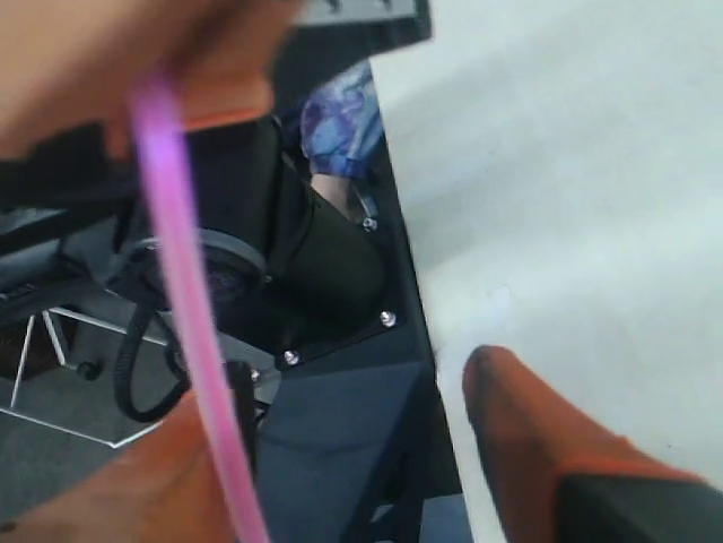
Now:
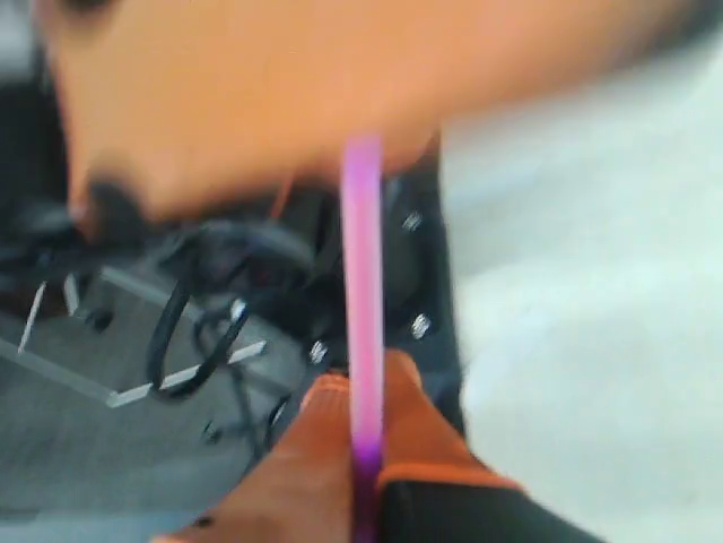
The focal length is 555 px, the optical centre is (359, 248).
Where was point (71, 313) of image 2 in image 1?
[62, 362]
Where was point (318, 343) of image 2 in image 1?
[288, 352]
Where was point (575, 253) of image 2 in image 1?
[532, 229]
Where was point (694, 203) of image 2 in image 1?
[639, 164]
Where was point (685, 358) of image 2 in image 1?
[647, 315]
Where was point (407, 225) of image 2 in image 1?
[367, 224]
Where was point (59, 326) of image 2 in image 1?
[51, 379]
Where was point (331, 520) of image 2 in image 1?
on the gripper
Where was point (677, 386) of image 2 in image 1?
[642, 344]
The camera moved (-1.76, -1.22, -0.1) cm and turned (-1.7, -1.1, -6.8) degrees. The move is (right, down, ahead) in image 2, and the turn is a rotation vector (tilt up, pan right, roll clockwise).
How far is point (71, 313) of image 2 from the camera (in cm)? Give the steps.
Match in image 1: (62, 362)
Lens distortion: small
Without the rotation = (62, 362) rotated by (1.7, 1.1, 6.8) degrees = (67, 309)
Parallax in x = 67 - 71 = -4 px, too small to triangulate
Estimated depth ≈ 213.9 cm
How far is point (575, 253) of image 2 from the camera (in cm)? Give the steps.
Match in image 1: (532, 229)
Lens distortion: small
Without the rotation = (532, 229) rotated by (1.7, 1.1, 6.8) degrees = (546, 234)
Parallax in x = 546 - 575 = -29 px
Pixels from centre = 546 - 359 = 187 px
Depth = (focal length · move right - pixels from centre · move ahead) / parallax = (555 · (-1.76) - 187 · (-0.1)) / (-29) = (-976.8 - (-18.7)) / (-29) = -958.1 / (-29) = 33.0 cm
